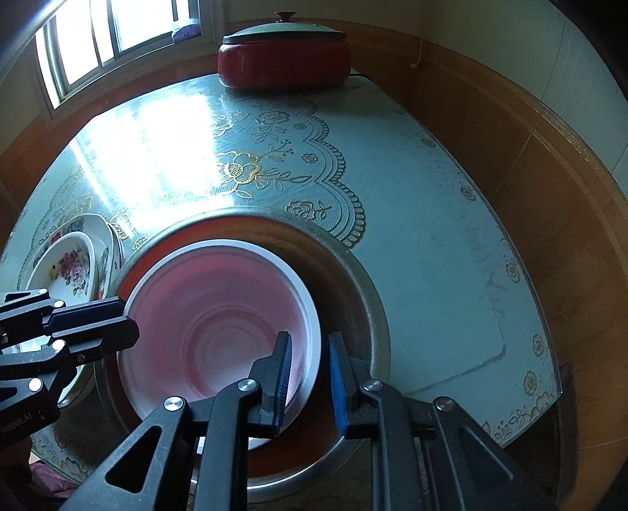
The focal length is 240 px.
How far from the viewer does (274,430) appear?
64mm

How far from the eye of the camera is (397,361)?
0.552 feet

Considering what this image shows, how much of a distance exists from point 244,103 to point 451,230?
1.414 ft

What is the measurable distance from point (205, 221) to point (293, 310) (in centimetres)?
8.5

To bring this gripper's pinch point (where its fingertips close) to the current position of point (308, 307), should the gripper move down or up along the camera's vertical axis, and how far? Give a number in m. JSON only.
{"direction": "up", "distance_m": 0.020}

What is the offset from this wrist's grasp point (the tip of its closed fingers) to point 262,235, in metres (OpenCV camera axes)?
(-0.031, -0.062, 0.025)

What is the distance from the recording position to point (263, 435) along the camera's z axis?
0.063 m

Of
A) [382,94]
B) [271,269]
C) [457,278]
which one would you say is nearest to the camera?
[271,269]

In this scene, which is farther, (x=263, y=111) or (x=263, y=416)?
(x=263, y=111)

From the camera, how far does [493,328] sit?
0.594ft

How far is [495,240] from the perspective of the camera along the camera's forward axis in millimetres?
235

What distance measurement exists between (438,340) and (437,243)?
0.338ft

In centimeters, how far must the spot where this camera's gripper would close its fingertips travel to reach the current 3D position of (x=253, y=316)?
5.0

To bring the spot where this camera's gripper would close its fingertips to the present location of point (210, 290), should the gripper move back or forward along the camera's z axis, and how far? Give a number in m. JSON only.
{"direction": "forward", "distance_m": 0.022}

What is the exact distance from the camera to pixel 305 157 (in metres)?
0.282

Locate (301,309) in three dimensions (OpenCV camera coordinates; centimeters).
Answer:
(-0.4, 1.8, 11.9)

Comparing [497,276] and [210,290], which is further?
[497,276]

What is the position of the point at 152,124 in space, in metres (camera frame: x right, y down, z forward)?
(-0.330, -0.316, 0.357)

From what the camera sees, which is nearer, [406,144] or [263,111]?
[406,144]

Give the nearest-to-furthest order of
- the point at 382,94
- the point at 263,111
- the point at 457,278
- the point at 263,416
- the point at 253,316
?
the point at 263,416 < the point at 253,316 < the point at 457,278 < the point at 263,111 < the point at 382,94

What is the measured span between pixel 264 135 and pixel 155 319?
0.295 metres

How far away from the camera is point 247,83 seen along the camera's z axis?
386mm

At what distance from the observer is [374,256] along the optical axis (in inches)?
8.39

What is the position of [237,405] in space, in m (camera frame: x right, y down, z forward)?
(-0.023, 0.042, 0.066)

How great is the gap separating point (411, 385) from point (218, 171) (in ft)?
0.998

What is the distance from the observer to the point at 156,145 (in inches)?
12.08

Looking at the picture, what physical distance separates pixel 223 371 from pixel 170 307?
0.057 metres
